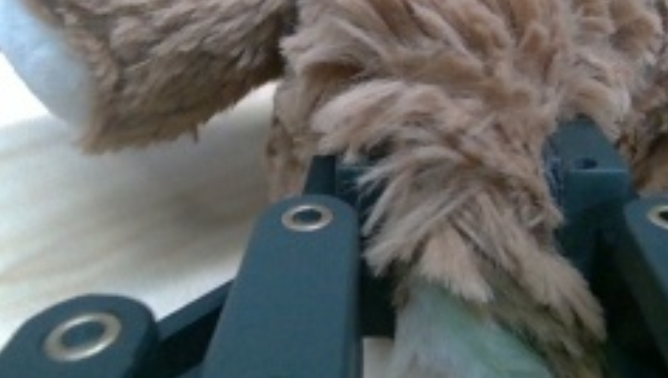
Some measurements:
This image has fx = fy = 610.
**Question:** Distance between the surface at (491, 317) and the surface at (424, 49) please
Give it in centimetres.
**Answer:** 4.1

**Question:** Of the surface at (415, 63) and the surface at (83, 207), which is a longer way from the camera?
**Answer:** surface at (83, 207)

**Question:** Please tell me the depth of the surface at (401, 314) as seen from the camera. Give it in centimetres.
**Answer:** 8.9

